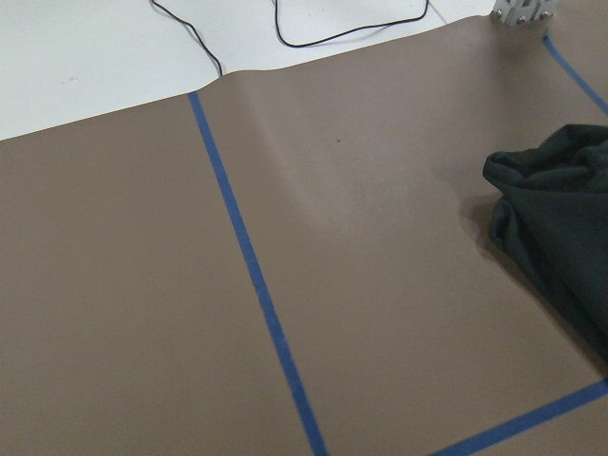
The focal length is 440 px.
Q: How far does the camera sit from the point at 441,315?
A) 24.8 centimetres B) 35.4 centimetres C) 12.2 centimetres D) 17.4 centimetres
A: B)
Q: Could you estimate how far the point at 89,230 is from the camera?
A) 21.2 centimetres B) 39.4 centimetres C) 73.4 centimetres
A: B)
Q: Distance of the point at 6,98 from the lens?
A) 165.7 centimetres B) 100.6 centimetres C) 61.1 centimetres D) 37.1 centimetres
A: C)
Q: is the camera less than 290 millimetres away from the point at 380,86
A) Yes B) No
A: B)
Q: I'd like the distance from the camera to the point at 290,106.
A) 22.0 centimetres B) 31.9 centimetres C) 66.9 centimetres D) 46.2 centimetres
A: D)
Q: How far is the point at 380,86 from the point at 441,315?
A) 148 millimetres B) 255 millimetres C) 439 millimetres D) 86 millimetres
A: B)
